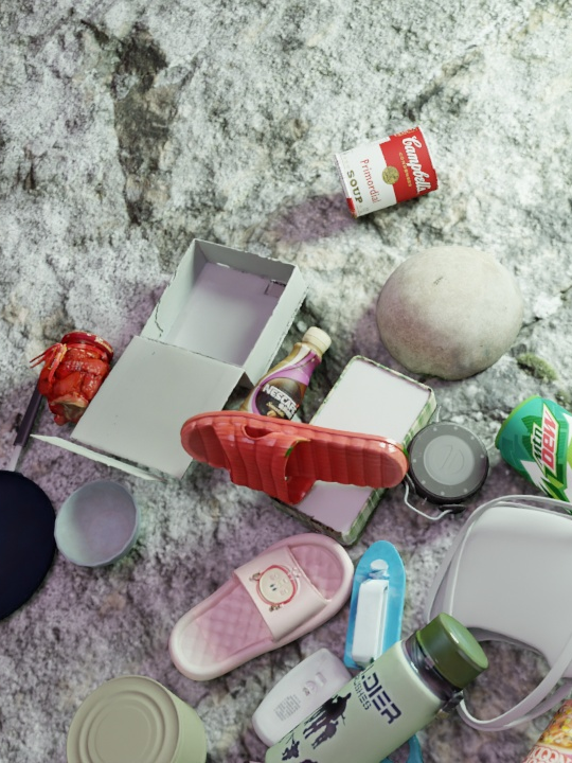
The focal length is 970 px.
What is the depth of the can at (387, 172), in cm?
126.0
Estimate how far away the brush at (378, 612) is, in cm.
100.9
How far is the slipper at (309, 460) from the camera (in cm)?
103.8
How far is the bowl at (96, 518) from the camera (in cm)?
115.1
